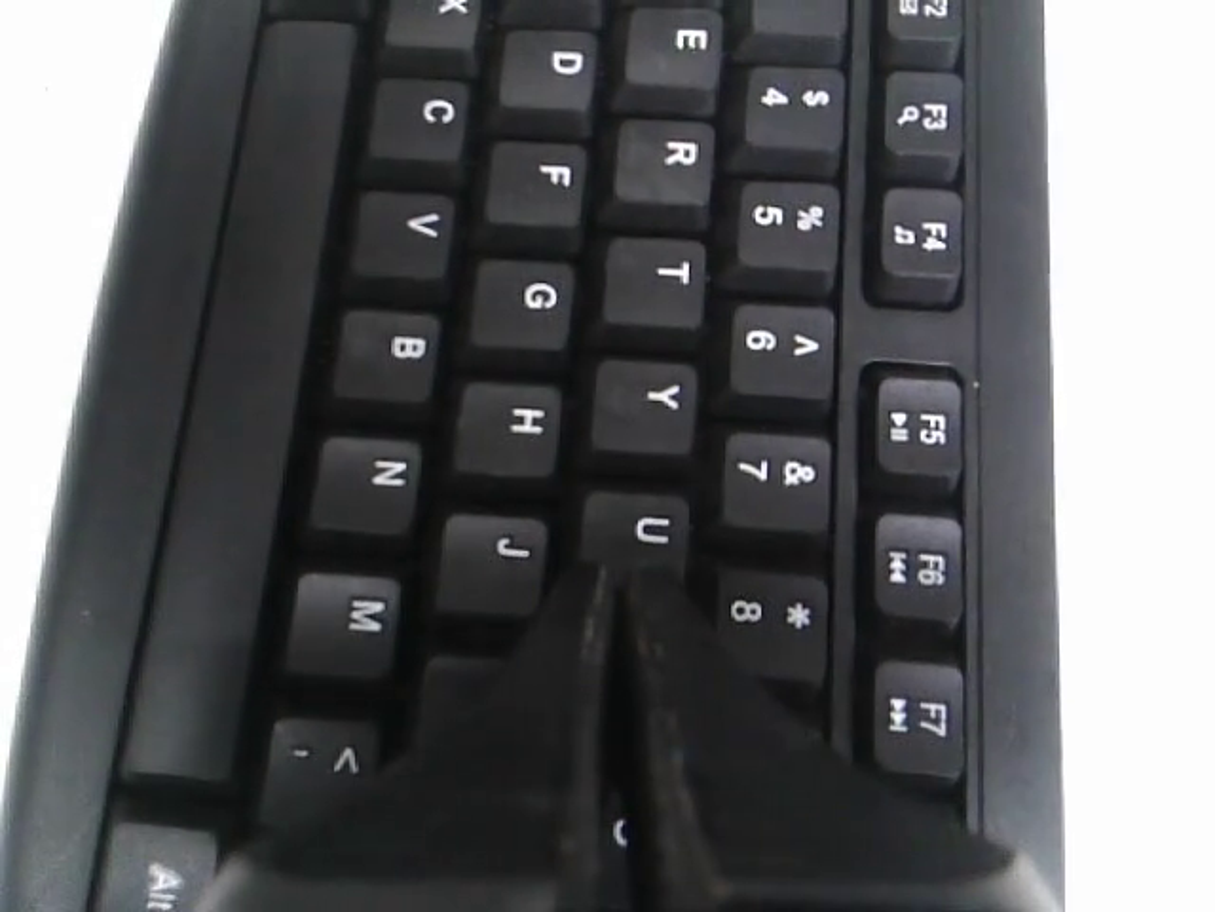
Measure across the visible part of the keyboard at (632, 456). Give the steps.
True size ≈ 14.2 cm
Opposite edges: (71, 456), (1050, 456)
Apparent size = 1050 − 71 = 979 px
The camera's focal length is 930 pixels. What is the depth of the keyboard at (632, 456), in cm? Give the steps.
Distance = focal length × true size ÷ apparent size = 930 × 14.2 ÷ 979 = 13.5 cm
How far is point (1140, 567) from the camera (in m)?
0.145
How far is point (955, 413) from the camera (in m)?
0.130
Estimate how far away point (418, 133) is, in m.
0.144
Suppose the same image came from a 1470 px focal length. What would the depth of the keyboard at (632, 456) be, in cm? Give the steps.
Distance = focal length × true size ÷ apparent size = 1470 × 14.2 ÷ 979 = 21.3 cm
